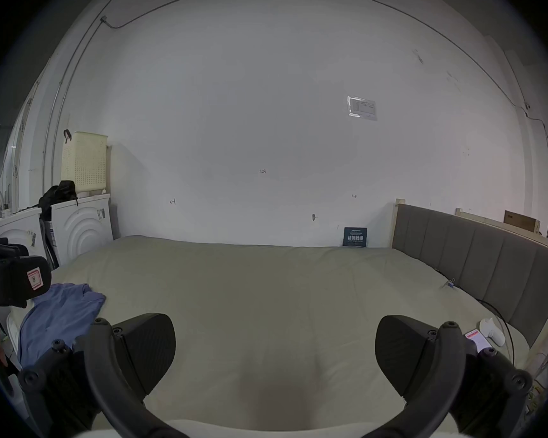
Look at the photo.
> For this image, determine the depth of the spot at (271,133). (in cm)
In this image, the depth of the spot at (271,133) is roughly 106.0 cm.
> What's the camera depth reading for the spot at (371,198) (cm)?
The estimated depth of the spot at (371,198) from the camera is 111.7 cm.
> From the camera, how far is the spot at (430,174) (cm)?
From the viewpoint of this photo, the spot at (430,174) is 106.6 cm away.
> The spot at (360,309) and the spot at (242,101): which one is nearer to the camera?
Looking at the spot at (360,309) and the spot at (242,101), what sits nearer the lens is the spot at (360,309).
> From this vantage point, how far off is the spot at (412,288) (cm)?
Seen from the camera, the spot at (412,288) lies at a depth of 53.3 cm.
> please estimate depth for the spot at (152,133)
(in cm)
The camera sees the spot at (152,133) at a depth of 105.2 cm.
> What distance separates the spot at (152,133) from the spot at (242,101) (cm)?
The actual distance between the spot at (152,133) and the spot at (242,101) is close to 70.3 cm.
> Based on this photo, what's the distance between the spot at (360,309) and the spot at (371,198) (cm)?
Taking depth into account, the spot at (360,309) and the spot at (371,198) are 86.6 cm apart.
